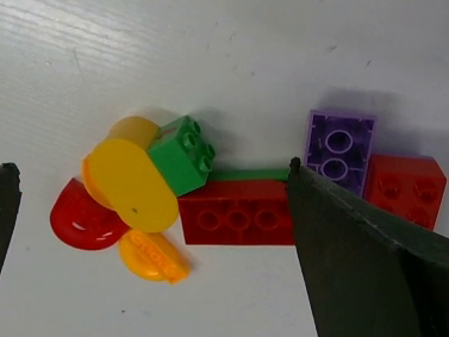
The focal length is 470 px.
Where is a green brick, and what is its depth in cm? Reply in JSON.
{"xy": [182, 154], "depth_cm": 24.9}
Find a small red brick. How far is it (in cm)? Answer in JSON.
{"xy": [406, 188], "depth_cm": 22.2}
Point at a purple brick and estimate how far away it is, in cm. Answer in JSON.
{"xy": [340, 149], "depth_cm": 23.9}
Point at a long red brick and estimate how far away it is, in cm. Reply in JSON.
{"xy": [238, 213], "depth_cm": 25.8}
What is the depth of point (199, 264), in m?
0.32
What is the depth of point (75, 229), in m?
0.31
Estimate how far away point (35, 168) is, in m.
0.31
